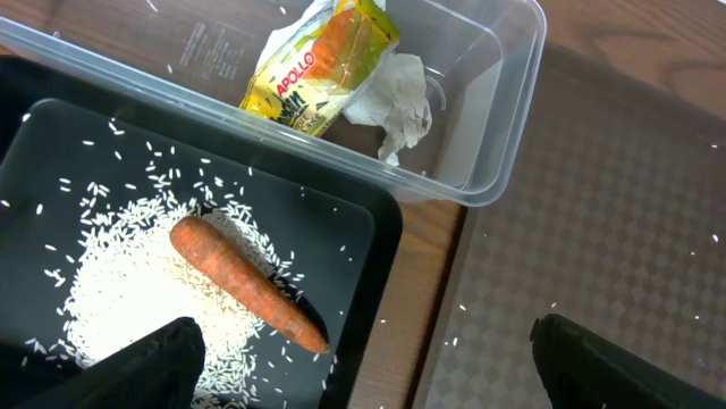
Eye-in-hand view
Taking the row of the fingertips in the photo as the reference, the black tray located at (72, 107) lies above it.
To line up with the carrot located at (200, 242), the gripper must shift left.
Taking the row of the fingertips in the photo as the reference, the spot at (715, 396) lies below it.
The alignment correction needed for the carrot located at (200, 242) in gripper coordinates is 10.1 cm left and 4.8 cm down.
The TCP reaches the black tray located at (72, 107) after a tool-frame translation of 19.9 cm left, 2.3 cm up and 18.0 cm forward.
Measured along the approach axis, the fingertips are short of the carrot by 12.1 cm.
